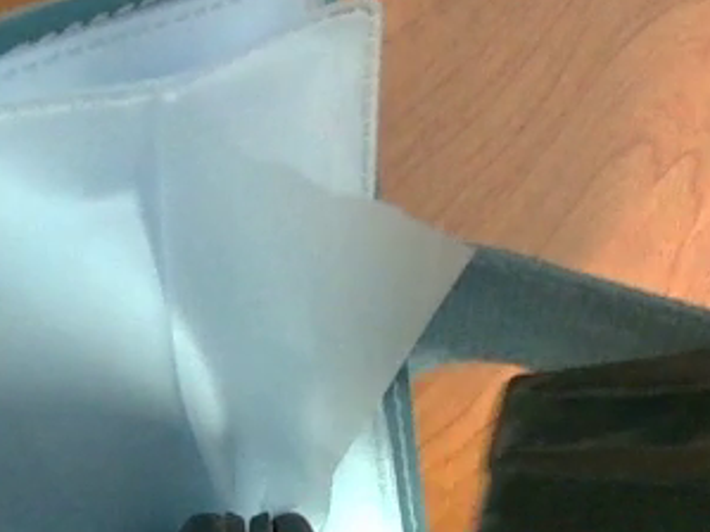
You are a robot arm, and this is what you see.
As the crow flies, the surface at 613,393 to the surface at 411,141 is 4.2 centimeters.
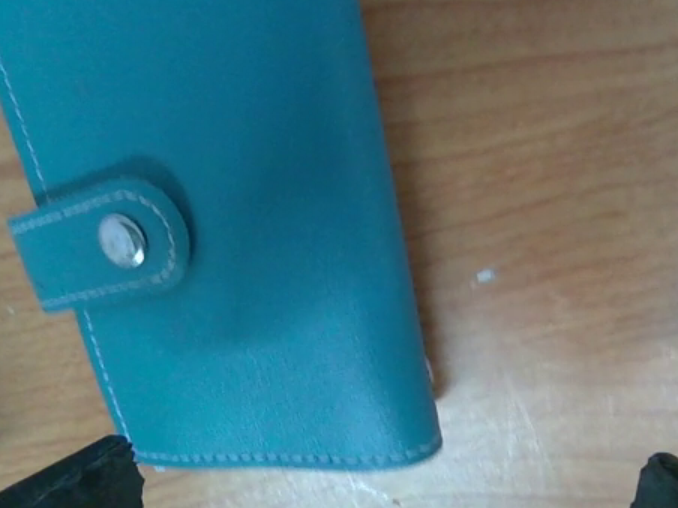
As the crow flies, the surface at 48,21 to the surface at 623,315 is 12.0 centimeters.
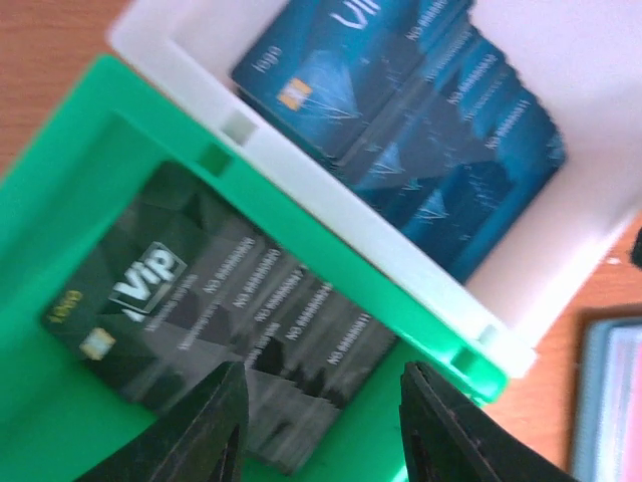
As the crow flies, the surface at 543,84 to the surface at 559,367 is 14.9 centimeters.
